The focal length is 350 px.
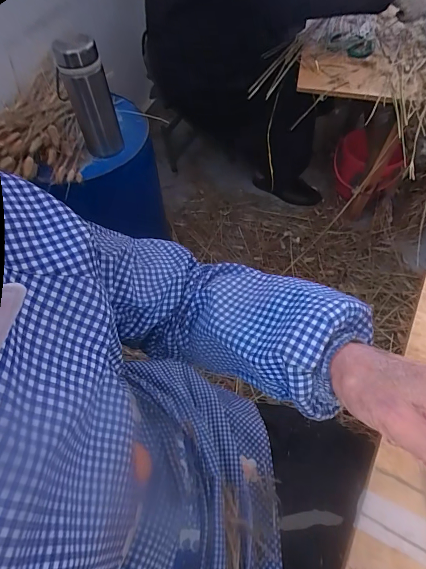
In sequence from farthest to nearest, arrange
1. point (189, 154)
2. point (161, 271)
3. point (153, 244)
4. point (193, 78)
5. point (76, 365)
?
point (189, 154)
point (193, 78)
point (153, 244)
point (161, 271)
point (76, 365)

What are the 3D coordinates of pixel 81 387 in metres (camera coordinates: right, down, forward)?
(-0.081, 0.064, 0.219)

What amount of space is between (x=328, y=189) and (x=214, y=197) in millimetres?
450

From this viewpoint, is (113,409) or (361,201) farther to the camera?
(361,201)

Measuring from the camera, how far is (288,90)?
0.94 m

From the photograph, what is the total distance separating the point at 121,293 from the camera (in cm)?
31.7

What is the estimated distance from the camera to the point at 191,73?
1143mm

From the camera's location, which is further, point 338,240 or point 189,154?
point 189,154

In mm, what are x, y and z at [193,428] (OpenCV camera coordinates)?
(-28, 210, 517)

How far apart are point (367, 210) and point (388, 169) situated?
6.14 inches

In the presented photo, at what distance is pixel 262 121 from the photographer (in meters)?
1.12

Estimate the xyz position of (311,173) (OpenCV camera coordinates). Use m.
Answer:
(0.400, -0.448, 1.432)

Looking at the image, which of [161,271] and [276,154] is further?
[276,154]

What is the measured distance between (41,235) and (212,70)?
102.8cm

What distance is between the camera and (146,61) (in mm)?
1205

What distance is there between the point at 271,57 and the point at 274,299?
837mm

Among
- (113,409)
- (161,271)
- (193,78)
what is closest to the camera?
(113,409)

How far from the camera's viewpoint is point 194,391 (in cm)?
56.7

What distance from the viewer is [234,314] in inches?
12.13

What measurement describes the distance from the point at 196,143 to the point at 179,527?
141.0 cm

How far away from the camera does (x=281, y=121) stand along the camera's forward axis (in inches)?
42.85

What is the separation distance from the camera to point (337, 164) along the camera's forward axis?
1.26 meters

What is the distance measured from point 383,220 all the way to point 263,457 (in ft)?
3.29
